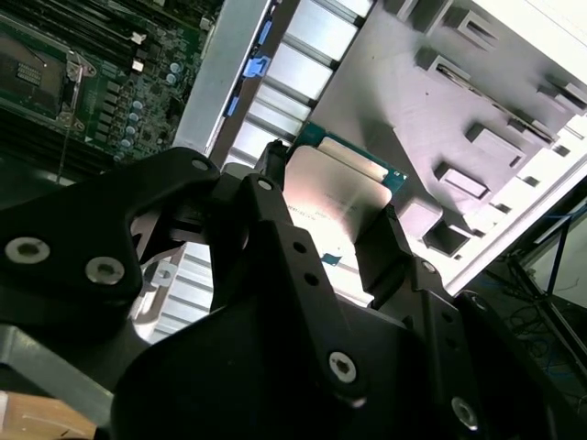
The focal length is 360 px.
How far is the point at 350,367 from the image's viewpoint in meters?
0.065

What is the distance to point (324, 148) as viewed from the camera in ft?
0.471

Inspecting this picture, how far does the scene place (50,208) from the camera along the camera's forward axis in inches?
2.82

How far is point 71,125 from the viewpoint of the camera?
332 millimetres

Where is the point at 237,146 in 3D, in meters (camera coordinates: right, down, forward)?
(-0.056, -0.073, 0.367)

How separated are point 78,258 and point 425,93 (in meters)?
0.331

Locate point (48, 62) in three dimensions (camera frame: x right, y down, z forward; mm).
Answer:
(-206, -131, 302)

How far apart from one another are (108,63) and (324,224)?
0.262 metres

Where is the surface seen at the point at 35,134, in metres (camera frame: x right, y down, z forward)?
(-0.242, -0.079, 0.338)

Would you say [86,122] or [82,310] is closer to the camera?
[82,310]

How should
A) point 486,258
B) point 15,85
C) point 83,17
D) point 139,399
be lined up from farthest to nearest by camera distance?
1. point 486,258
2. point 15,85
3. point 83,17
4. point 139,399

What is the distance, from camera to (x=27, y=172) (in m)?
0.351

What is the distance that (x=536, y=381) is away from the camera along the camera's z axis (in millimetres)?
87

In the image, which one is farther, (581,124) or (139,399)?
(581,124)

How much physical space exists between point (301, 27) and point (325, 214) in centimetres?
22.4

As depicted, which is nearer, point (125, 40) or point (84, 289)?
point (84, 289)

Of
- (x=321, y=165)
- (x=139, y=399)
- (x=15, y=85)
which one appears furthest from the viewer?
(x=15, y=85)

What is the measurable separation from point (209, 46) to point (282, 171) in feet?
0.229

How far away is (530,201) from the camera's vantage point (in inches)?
15.76

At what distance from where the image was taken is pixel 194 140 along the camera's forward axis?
18.3 centimetres

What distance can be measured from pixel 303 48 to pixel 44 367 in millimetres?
311

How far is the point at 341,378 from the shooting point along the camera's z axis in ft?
0.203
